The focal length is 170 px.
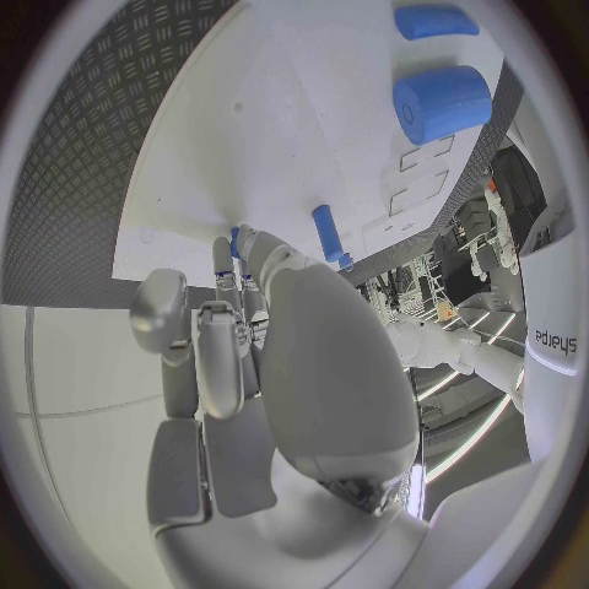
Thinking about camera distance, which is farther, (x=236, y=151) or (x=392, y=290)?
(x=392, y=290)

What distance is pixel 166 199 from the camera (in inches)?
3.36

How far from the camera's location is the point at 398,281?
2.364 ft

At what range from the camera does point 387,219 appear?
18.5 cm

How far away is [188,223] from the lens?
0.369ft

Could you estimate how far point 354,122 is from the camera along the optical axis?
0.076 m

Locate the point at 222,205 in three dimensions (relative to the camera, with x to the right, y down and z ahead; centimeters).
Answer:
(-4.9, -5.2, 11.0)

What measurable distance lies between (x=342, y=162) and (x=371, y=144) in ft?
0.078

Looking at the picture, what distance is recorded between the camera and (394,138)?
85 mm

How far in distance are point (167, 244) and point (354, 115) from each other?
0.169 meters

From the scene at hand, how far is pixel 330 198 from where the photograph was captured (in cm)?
13.5

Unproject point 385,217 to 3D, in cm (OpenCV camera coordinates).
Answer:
(12.4, -7.8, 18.3)

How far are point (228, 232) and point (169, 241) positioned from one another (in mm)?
56

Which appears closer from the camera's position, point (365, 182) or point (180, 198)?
point (180, 198)

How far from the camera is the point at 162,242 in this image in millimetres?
122

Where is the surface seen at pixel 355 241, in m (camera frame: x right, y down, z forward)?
(0.097, -0.063, 0.229)

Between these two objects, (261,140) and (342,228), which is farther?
(342,228)

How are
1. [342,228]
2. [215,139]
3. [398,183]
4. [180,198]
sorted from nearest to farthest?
1. [215,139]
2. [180,198]
3. [398,183]
4. [342,228]

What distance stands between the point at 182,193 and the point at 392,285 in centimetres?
89.2

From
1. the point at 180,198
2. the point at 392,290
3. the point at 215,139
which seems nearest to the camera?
the point at 215,139

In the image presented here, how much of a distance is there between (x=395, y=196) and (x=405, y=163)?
0.104 ft

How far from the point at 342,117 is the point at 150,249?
17.8 centimetres

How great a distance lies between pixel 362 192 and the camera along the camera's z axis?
5.34 inches
